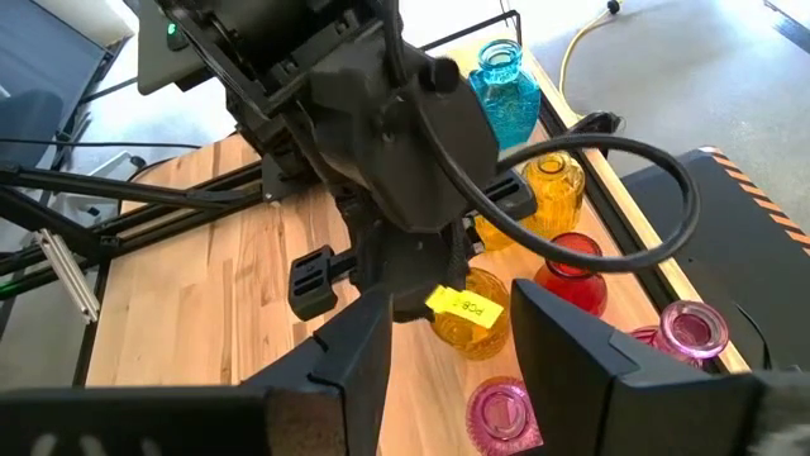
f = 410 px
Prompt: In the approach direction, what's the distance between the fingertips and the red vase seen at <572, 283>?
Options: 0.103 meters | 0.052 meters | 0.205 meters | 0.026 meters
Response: 0.205 meters

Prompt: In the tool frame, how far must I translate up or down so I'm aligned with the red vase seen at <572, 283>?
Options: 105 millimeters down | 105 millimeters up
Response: 105 millimeters down

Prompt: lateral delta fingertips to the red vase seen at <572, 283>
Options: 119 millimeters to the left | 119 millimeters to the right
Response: 119 millimeters to the right

